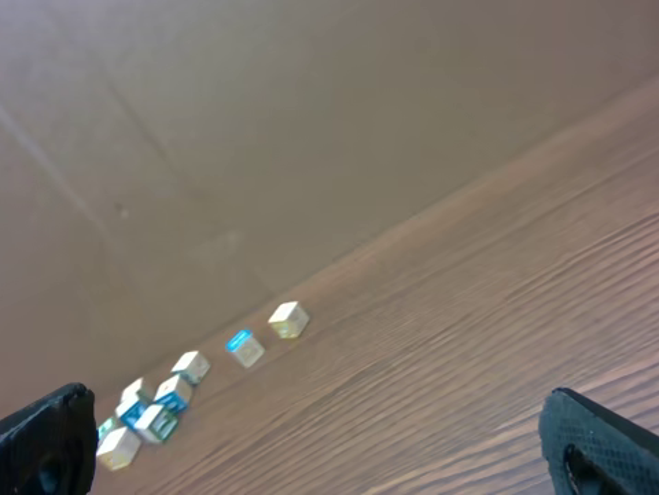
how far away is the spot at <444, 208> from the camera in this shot 59.0 cm.
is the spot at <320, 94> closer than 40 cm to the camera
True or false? False.
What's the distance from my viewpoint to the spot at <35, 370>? 72.1 cm.
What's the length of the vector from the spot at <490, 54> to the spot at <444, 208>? 19.9 cm.
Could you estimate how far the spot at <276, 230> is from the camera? 63.3 cm.
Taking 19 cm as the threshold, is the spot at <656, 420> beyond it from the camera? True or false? True.
